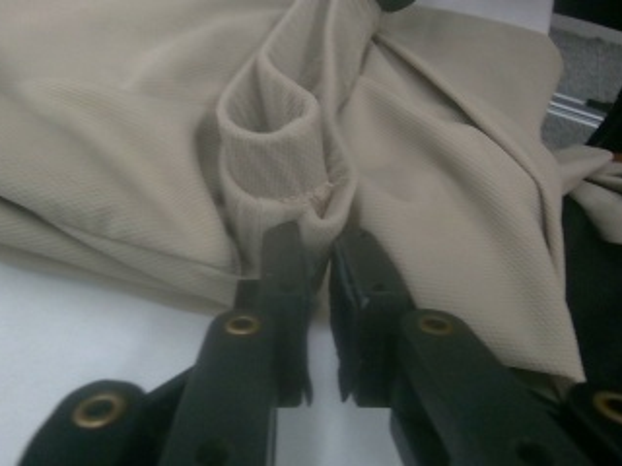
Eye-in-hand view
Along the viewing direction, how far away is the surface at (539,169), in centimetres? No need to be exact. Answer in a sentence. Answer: The surface at (539,169) appears at a camera distance of 14 centimetres.
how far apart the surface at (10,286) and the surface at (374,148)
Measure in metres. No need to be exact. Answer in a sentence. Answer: The 3D distance between the surface at (10,286) and the surface at (374,148) comes to 0.12 metres.
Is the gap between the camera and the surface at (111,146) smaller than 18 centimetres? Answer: yes
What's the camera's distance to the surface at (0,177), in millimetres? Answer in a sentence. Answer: The range from the camera to the surface at (0,177) is 93 millimetres.
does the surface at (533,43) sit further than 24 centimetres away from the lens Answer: no
